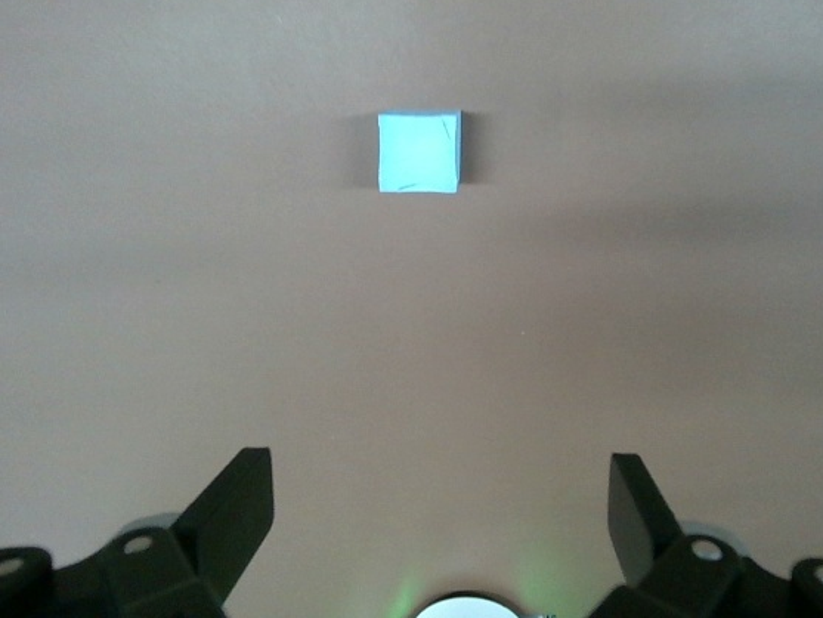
Prompt: I need the width of the light blue block. Reply in plain English.
Response: In reality, the light blue block is 6.1 cm wide.

